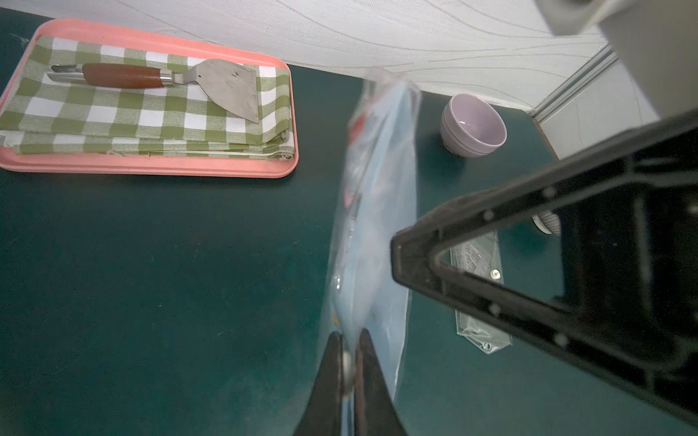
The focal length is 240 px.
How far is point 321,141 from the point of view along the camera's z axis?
1.227ft

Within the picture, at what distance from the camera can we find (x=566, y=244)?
81mm

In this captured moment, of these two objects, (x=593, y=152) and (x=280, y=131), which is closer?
(x=593, y=152)

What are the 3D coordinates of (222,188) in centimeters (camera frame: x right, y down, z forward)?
(-14.9, -2.6, 29.8)

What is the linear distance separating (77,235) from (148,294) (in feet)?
0.289

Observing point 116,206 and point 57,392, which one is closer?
point 57,392

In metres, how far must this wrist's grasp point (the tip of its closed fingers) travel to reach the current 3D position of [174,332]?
0.213

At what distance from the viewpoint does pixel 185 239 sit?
0.858 feet

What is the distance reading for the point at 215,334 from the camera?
23.5 cm

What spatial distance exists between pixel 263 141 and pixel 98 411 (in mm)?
287

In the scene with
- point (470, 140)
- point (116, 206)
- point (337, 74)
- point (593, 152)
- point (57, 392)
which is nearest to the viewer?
point (593, 152)

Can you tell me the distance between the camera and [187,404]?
8.22 inches

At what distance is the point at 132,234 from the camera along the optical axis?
0.249m

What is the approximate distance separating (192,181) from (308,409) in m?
0.295

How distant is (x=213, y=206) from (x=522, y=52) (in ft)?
2.064

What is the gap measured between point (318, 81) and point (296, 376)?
410mm

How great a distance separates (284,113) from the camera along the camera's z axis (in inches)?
13.04

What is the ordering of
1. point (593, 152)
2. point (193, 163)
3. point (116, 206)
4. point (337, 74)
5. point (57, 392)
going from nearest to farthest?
1. point (593, 152)
2. point (57, 392)
3. point (116, 206)
4. point (193, 163)
5. point (337, 74)

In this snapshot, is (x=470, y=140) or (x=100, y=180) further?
(x=470, y=140)

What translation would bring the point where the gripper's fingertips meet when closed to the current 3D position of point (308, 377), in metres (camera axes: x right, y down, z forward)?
(-0.037, 0.104, 0.147)

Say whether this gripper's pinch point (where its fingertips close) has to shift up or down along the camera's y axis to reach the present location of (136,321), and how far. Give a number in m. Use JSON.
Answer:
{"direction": "down", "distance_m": 0.044}

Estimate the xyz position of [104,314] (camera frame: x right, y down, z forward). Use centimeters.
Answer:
(-21.4, 8.7, 21.7)

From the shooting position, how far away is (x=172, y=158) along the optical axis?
288 mm

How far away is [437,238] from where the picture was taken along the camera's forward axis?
88 mm

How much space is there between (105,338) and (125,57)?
0.318m

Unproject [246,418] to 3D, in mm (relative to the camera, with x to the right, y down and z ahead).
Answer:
(-87, 172, 216)

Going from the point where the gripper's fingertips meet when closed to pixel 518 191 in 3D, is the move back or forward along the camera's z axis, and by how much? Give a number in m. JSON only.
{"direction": "back", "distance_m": 0.024}
